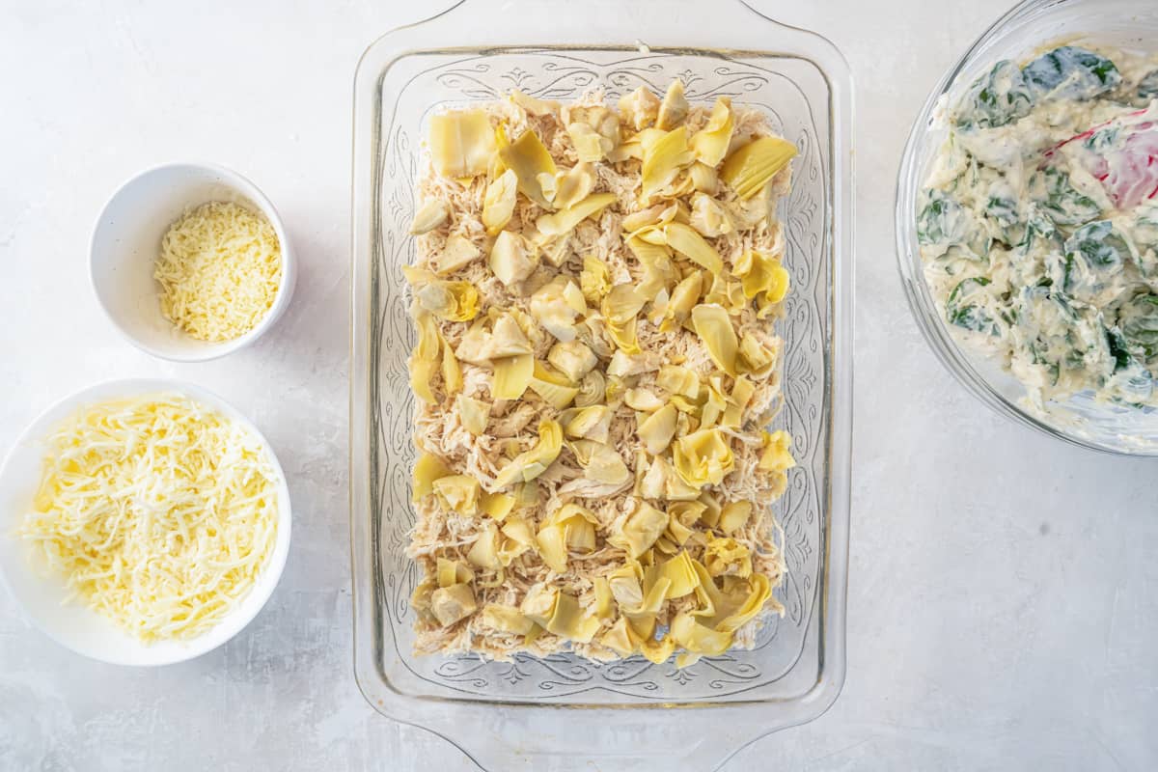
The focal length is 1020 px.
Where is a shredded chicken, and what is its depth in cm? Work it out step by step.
Location: (625, 375)
Edge pixels: (589, 653), (602, 97)
Apparent span = √((602 - 589)² + (653 - 97)²) = 556 px
Actual span ≈ 27.0 cm
Depth = focal length × actual span / apparent span = 1020 × 27.0 / 556 = 49.5 cm
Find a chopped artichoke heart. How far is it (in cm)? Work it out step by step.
Location: (572, 215)
Edge pixels: (538, 232), (614, 195)
Apparent span = √((614 - 538)² + (232 - 195)²) = 85 px
Actual span ≈ 4.0 cm
Depth = focal length × actual span / apparent span = 1020 × 4.0 / 85 = 48.0 cm
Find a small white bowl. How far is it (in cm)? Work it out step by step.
Location: (143, 247)
Edge pixels: (140, 348), (201, 163)
Apparent span = √((201 - 140)² + (348 - 163)²) = 195 px
Actual span ≈ 9.8 cm
Depth = focal length × actual span / apparent span = 1020 × 9.8 / 195 = 51.3 cm
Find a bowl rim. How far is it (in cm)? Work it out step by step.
Location: (266, 212)
Edge pixels: (123, 181), (268, 328)
Apparent span = √((268 - 123)² + (328 - 181)²) = 206 px
Actual span ≈ 10.3 cm
Depth = focal length × actual span / apparent span = 1020 × 10.3 / 206 = 51.0 cm
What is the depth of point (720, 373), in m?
0.494
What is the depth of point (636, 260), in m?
0.497
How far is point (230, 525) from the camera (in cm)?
51.8
